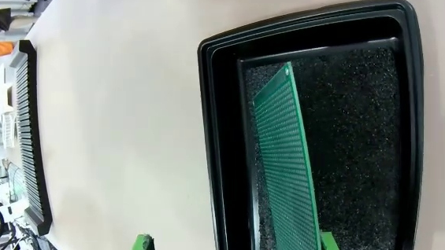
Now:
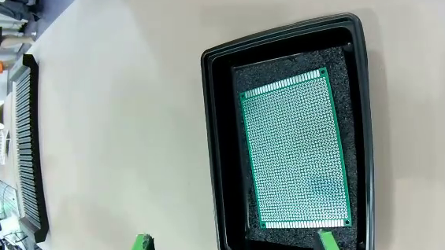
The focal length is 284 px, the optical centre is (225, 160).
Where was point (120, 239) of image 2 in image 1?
[119, 243]
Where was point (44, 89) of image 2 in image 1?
[42, 76]
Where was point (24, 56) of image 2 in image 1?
[21, 42]
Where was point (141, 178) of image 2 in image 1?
[138, 183]
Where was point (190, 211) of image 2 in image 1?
[192, 226]
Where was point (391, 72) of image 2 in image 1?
out of view
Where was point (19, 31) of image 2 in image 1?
[29, 11]
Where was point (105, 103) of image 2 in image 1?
[100, 95]
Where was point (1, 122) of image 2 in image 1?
[9, 104]
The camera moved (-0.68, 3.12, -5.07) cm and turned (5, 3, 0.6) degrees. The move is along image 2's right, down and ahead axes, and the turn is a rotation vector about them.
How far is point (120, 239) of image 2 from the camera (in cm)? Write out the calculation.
Same point in image 1: (119, 243)
Lens distortion: too large to triangulate
Estimated depth ≈ 40.7 cm
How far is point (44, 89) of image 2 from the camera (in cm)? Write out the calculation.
Same point in image 1: (42, 76)
Lens distortion: too large to triangulate
Estimated depth ≈ 55.4 cm
